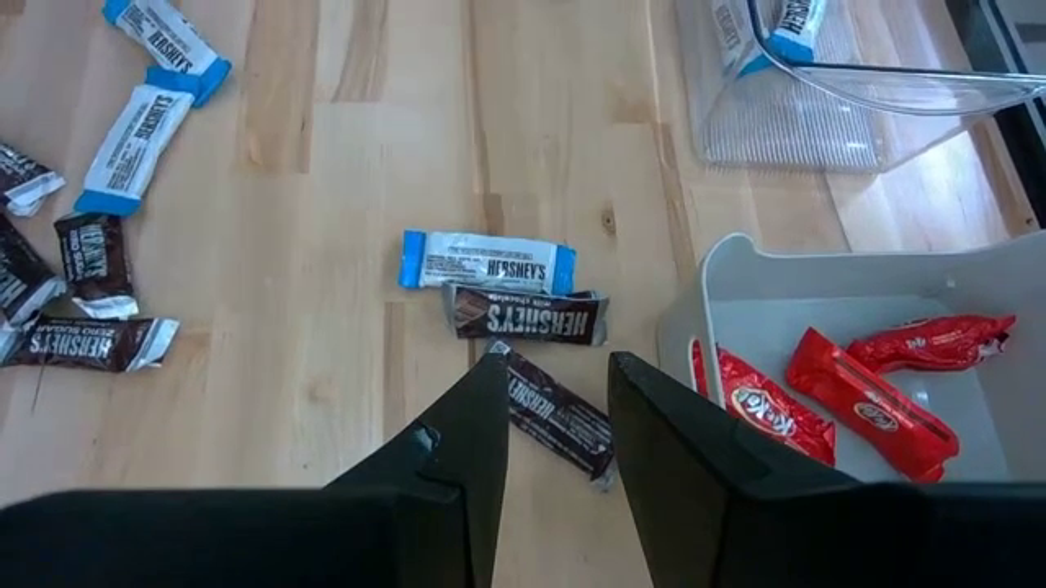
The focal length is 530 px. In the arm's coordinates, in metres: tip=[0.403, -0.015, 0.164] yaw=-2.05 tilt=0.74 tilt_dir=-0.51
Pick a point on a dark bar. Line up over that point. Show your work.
Dark bar: pixel (553, 415)
Spot straight below the gripper: (529, 455)
Gap right in the image: about 0.010 m
Gap up in the image: about 0.018 m
Image right, in the arm's axes = (cos(yaw), sin(yaw)) = (cos(-2.05), sin(-2.05)) = (-0.461, -0.887)
Image up, in the arm's axes = (-sin(yaw), cos(yaw)) = (0.887, -0.461)
Move = gap right * image right + gap up * image up = 0.010 * (-0.461, -0.887) + 0.018 * (0.887, -0.461) = (0.011, -0.017) m
Target = tip + move = (0.403, -0.015) + (0.011, -0.017) = (0.414, -0.032) m
Length of the move = sqrt(0.011^2 + (-0.017)^2) = 0.02025 m
Lined up before the move (within 0.02 m)? 0.02025 >= 0.02, so no
